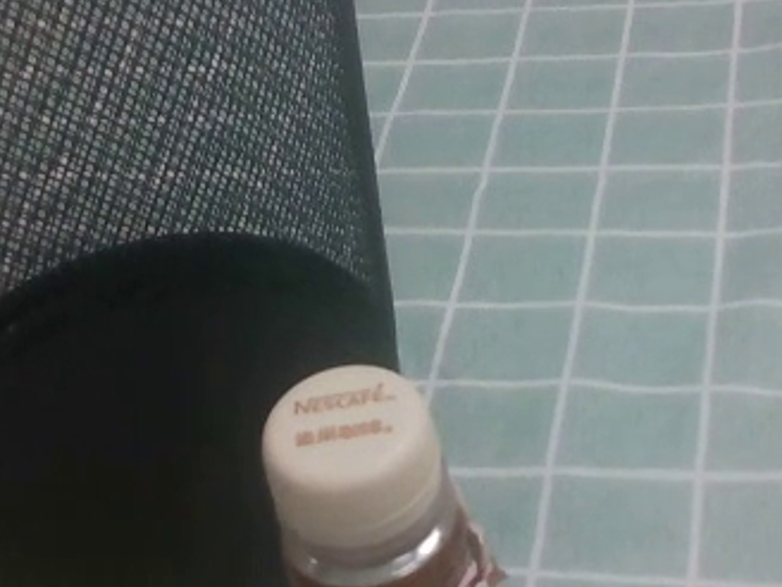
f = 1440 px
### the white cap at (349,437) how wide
I'd say 0.037 m.

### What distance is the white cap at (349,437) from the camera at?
Approximately 0.308 m.

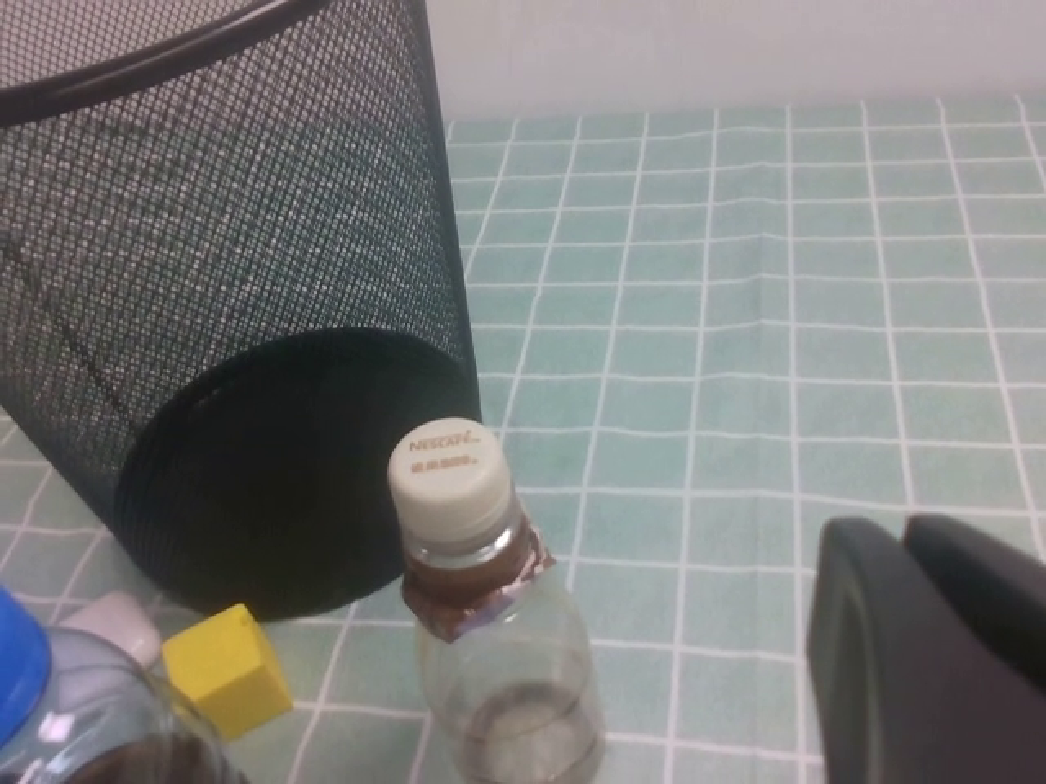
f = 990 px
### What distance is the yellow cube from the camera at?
Approximately 0.420 m.

